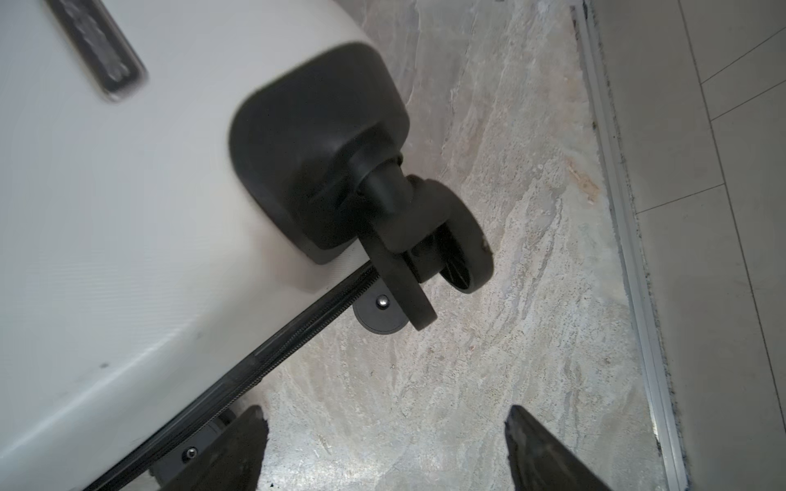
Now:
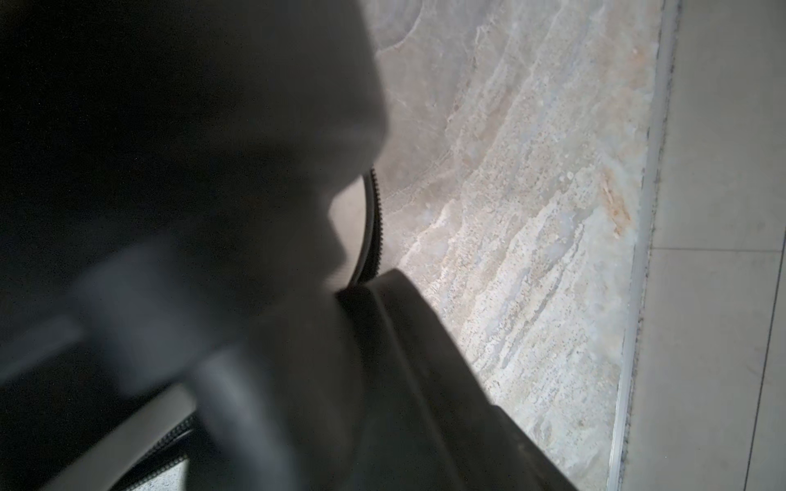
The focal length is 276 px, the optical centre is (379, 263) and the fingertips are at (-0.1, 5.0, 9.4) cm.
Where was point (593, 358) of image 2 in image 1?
[601, 301]
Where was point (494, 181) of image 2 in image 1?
[484, 181]
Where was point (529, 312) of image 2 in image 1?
[534, 271]
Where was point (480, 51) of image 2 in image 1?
[455, 103]
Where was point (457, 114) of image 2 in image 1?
[448, 143]
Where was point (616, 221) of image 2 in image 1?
[587, 192]
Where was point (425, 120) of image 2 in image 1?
[426, 152]
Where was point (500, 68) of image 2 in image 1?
[472, 110]
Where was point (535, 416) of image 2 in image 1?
[562, 358]
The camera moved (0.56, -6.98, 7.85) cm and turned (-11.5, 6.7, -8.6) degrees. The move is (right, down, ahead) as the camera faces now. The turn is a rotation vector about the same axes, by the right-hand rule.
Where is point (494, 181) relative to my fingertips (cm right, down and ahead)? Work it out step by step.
Same point in image 1: (484, 181)
Lens distortion: small
Without the rotation = (484, 181) rotated by (11.5, -6.7, 8.6) degrees = (471, 137)
Parallax in y = 137 - 181 = -44 px
Pixels from centre = 137 - 263 = -126 px
Depth = (focal length * move down - pixels from centre * move ahead) / parallax = (276 * (-6.98) - (-126) * 7.85) / (-44) = (-1926.48 - (-989.1)) / (-44) = -937.38 / (-44) = 21.3 cm
Right of the camera: about 9.0 cm
Down from the camera: about -5.9 cm
Offset = (right, down, depth) - fingertips = (9.0, -5.9, 21.3) - (-0.1, 5.0, 9.4) = (9.1, -10.9, 11.9) cm
Between the fingers? no
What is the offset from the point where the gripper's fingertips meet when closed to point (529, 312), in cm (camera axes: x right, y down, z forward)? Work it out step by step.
Same point in image 1: (534, 271)
Lens distortion: small
Without the rotation = (534, 271) rotated by (11.5, -6.7, 8.6) degrees = (496, 236)
Parallax in y = 236 - 312 = -76 px
Pixels from centre = 236 - 263 = -27 px
Depth = (focal length * move down - pixels from centre * move ahead) / parallax = (276 * (-6.98) - (-27) * 7.85) / (-76) = (-1926.48 - (-211.95)) / (-76) = -1714.53 / (-76) = 22.6 cm
Right of the camera: about 12.3 cm
Down from the camera: about 3.7 cm
Offset = (right, down, depth) - fingertips = (12.3, 3.7, 22.6) - (-0.1, 5.0, 9.4) = (12.4, -1.3, 13.2) cm
Between the fingers? no
